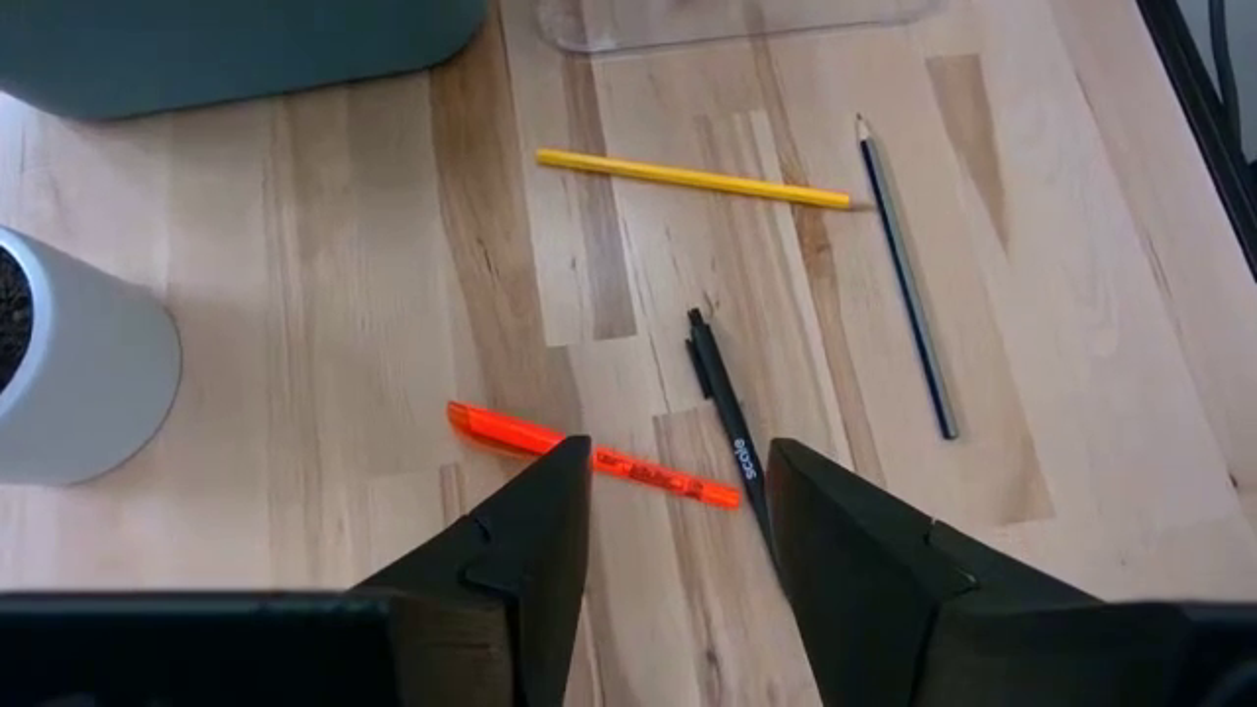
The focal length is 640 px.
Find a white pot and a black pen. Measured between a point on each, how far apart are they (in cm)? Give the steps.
White pot: at (69, 364), depth ~ 23.7 cm
Black pen: at (725, 415), depth ~ 29.4 cm
Gap in the image plane ~ 25.6 cm
Depth gap = 29.4 - 23.7 = 5.7 cm
Total distance = sqrt(gap in the image plane**2 + depth gap**2) = sqrt(25.6**2 + 5.7**2) = 26.2 cm
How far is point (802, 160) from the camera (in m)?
0.334
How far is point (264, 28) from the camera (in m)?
0.280
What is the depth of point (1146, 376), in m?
0.313
